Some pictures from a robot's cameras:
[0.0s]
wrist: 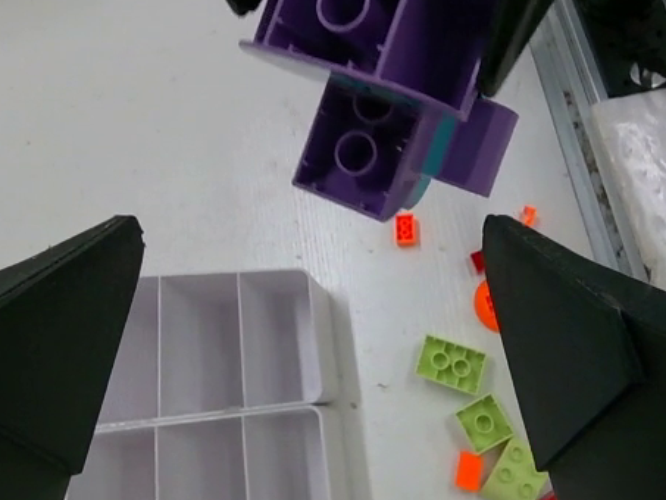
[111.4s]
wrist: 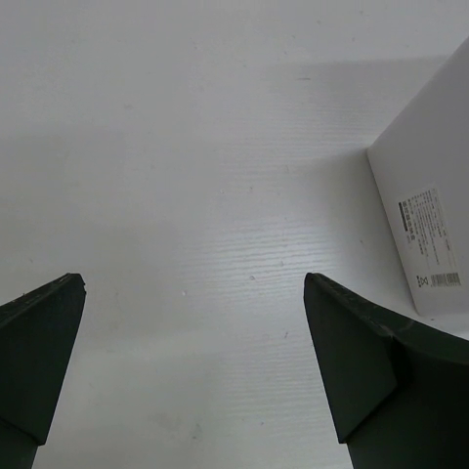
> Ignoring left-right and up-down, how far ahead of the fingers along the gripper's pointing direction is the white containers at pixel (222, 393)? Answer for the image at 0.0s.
2.7 inches
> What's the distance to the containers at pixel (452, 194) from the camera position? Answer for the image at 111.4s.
8.8 inches
